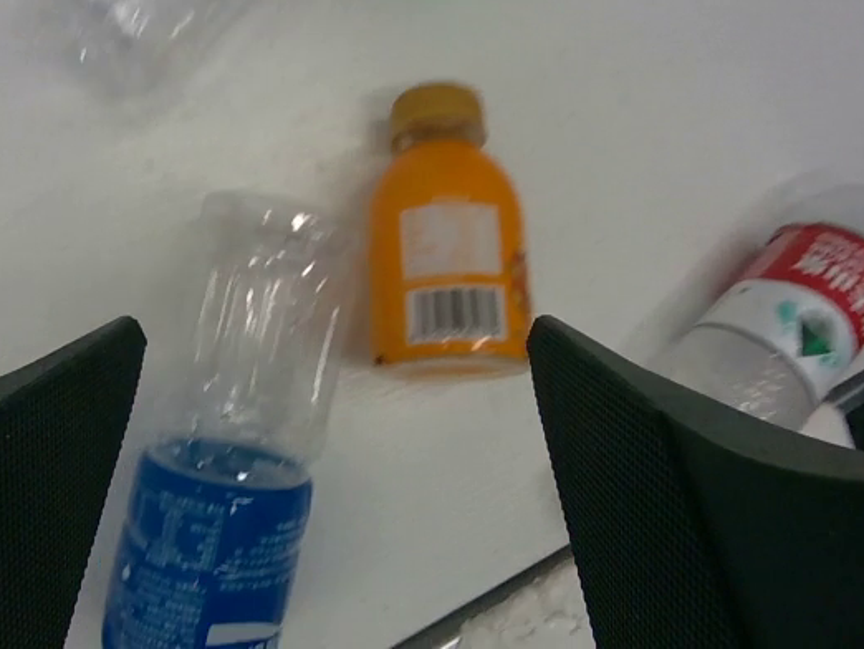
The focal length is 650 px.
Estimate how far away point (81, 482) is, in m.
0.119
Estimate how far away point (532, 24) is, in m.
0.321
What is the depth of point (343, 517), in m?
0.275
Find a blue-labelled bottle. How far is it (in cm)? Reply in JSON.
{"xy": [229, 484], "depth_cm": 20.5}
